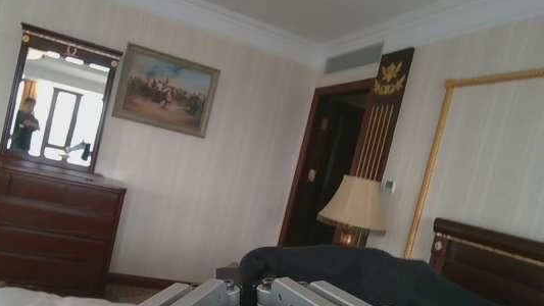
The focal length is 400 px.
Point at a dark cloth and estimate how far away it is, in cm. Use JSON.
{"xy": [20, 141], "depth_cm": 305.2}
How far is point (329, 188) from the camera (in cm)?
368.6
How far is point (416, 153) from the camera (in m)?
2.498
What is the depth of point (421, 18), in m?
2.672
